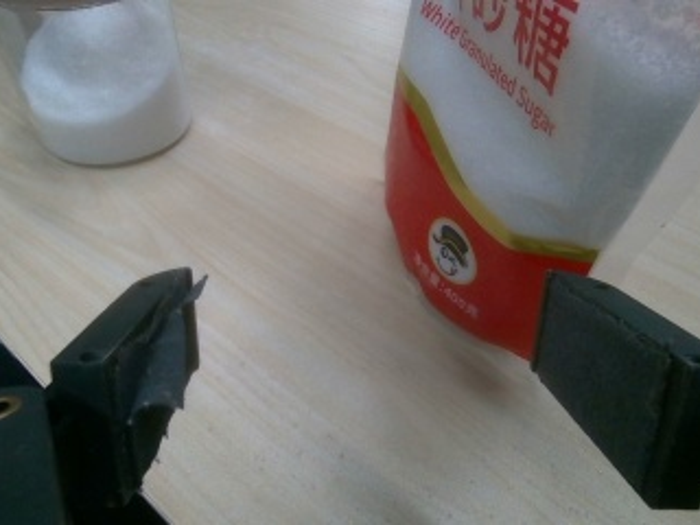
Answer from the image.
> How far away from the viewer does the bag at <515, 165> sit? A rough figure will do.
Roughly 13 cm.
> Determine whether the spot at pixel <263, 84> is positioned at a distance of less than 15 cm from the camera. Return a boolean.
False
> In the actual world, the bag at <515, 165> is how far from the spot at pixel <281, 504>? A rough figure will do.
Roughly 11 cm.
